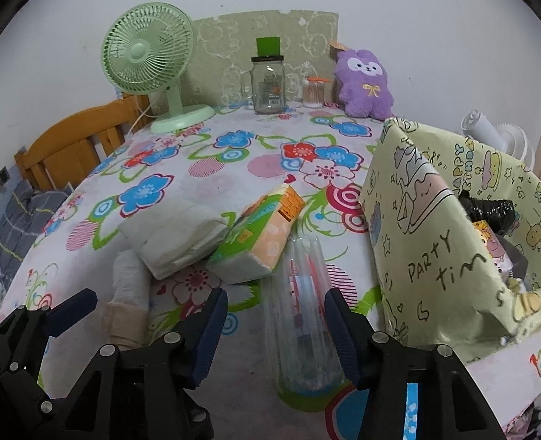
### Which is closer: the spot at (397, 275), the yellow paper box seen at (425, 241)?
the yellow paper box seen at (425, 241)

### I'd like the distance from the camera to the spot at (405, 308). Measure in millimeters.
97 mm

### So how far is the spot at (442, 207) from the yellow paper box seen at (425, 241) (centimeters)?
1.9 cm

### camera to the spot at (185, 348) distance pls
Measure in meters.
0.068 m

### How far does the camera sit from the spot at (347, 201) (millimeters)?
230 mm

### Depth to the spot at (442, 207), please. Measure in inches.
2.9 in

